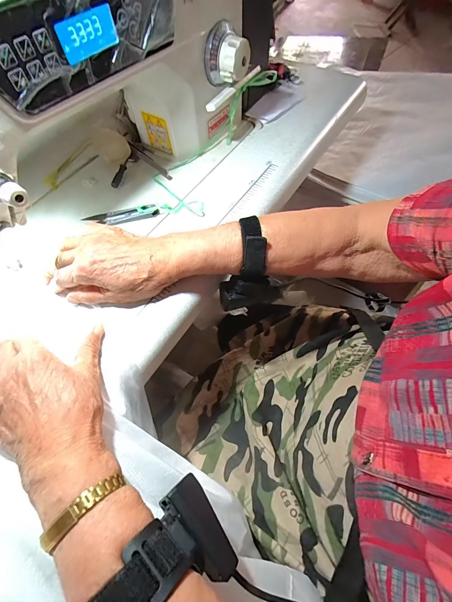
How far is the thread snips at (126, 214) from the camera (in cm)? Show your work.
Edges: (83, 221), (157, 206)
Physical size ≈ 9.9 cm
Apparent size = √((157 - 83)² + (221 - 206)²) = 76 px
Focal length ≈ 290 px
Distance from the camera = focal length · physical size / apparent size = 290 · 9.9 / 76 = 37.8 cm
